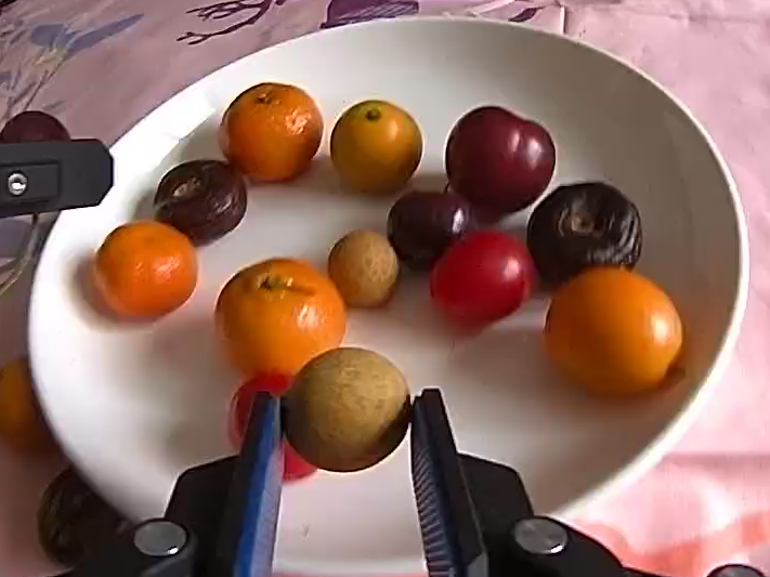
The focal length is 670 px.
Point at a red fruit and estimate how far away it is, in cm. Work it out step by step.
Pixel: (483, 276)
Edges: (446, 315), (519, 241)
Size in the image = sqrt((519 - 446)^2 + (315 - 241)^2) = 104 px
True size ≈ 3.3 cm
Distance = focal length * true size / size in the image = 670 * 3.3 / 104 = 21.3 cm
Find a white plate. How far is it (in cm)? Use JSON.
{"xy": [134, 398], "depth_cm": 21.9}
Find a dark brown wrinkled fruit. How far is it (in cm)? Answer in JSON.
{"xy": [200, 198], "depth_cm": 25.8}
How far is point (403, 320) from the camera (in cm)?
22.5
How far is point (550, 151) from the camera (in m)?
0.230
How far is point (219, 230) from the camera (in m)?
0.261
